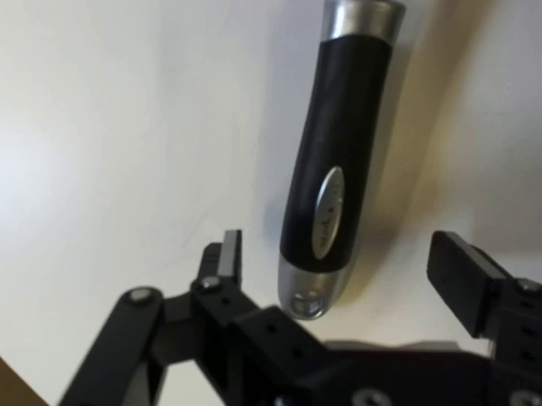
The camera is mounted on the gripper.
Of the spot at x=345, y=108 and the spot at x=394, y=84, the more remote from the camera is the spot at x=394, y=84.
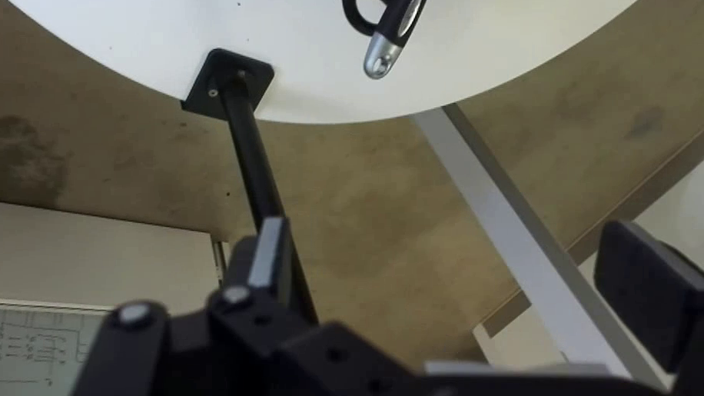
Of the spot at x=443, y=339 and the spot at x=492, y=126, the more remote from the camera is the spot at x=443, y=339.
